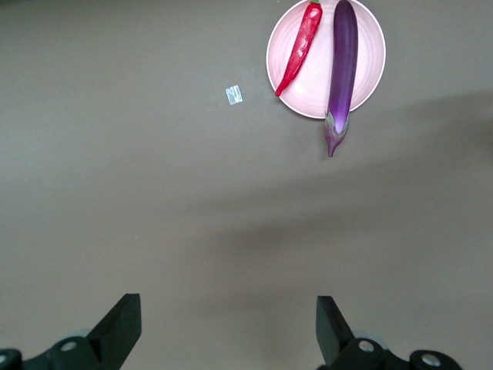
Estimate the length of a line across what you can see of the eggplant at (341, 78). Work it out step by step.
Real size ~ 3.6 cm
Opposite edges: (331, 78), (354, 80)
Apparent size = sqrt((354 - 331)**2 + (80 - 78)**2) = 23 px
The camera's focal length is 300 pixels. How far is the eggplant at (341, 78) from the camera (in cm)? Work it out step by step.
Distance from the camera = focal length * real size / apparent size = 300 * 3.6 / 23 = 47.0 cm
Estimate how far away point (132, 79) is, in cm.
55.4
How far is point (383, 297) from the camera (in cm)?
59.4
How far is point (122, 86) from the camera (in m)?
0.56
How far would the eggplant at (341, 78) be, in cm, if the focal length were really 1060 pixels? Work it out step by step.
Distance from the camera = focal length * real size / apparent size = 1060 * 3.6 / 23 = 165.9 cm
